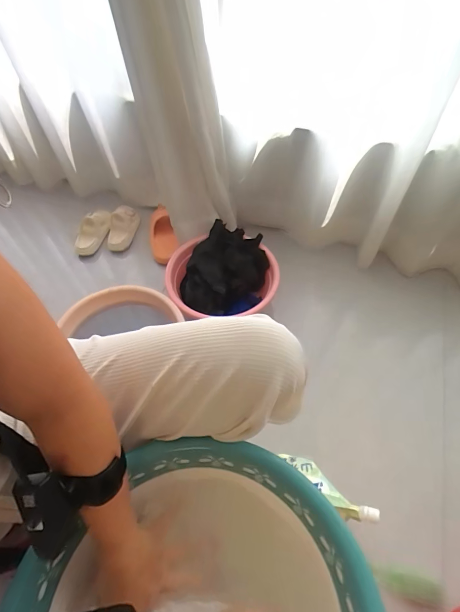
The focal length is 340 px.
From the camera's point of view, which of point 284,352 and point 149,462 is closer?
point 284,352

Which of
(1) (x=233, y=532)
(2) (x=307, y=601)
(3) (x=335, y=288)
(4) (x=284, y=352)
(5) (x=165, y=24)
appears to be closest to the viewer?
(4) (x=284, y=352)

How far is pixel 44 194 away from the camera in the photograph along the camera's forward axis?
1.27 metres

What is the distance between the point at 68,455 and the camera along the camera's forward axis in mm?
302

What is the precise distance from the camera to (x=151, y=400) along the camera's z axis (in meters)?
0.39

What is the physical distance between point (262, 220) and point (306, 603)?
0.93 m

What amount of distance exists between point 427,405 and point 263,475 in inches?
43.64

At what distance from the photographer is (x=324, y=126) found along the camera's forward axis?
0.76 meters

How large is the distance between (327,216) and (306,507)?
31.10 inches

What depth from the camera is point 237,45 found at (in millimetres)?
629

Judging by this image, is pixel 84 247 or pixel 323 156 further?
pixel 84 247

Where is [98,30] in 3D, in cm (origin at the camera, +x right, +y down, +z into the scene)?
(-29.1, -61.0, 74.8)

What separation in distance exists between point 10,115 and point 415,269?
135.1cm

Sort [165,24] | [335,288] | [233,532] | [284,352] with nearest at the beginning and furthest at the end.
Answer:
[284,352], [233,532], [165,24], [335,288]

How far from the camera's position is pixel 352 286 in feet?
3.81

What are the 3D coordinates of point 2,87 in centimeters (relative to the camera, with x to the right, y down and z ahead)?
(-65.7, -63.2, 97.9)

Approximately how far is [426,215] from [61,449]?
1.02 meters

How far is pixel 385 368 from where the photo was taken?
4.191 ft

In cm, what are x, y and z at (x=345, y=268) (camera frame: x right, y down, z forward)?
(38.4, -12.4, 112.7)

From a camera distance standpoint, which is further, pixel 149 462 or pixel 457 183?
pixel 457 183

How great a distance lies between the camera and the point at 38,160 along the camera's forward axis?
1174mm

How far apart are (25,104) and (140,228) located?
1.572 feet

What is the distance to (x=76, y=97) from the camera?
94.0 centimetres
